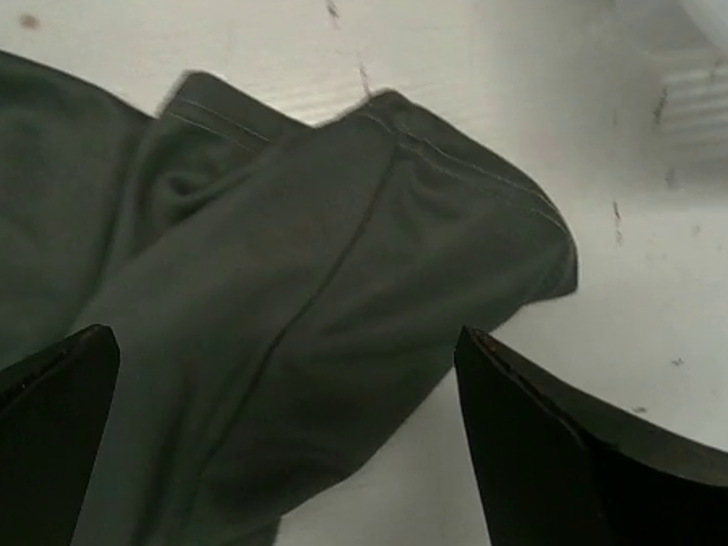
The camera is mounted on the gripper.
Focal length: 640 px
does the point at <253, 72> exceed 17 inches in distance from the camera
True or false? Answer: false
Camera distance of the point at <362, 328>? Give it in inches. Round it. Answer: 9 inches
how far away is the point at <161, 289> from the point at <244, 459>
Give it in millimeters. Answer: 71 millimeters
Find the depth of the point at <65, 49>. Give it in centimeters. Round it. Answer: 23 centimeters
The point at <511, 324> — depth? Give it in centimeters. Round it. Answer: 24 centimeters
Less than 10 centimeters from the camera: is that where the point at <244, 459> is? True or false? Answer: false
